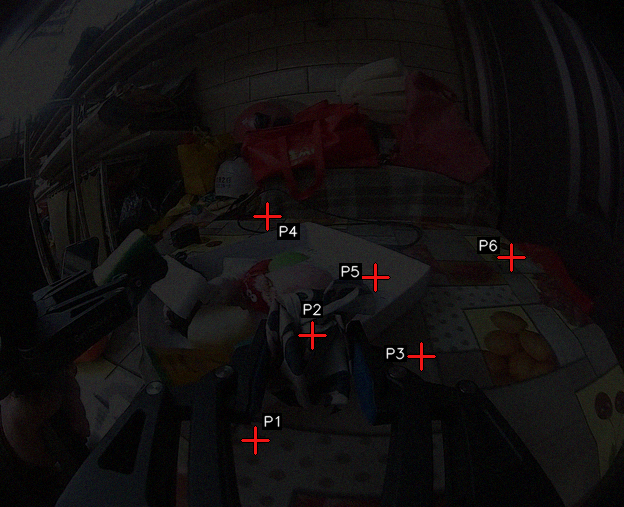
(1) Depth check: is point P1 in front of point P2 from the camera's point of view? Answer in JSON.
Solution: {"value": false}
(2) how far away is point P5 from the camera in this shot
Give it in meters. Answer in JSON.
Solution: {"value_m": 0.323}
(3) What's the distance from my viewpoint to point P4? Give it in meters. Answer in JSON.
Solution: {"value_m": 0.751}
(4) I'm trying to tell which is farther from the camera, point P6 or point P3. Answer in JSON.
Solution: {"value": "point P6"}
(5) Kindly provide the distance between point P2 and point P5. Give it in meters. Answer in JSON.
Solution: {"value_m": 0.244}
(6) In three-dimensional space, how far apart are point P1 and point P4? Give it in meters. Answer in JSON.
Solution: {"value_m": 0.683}
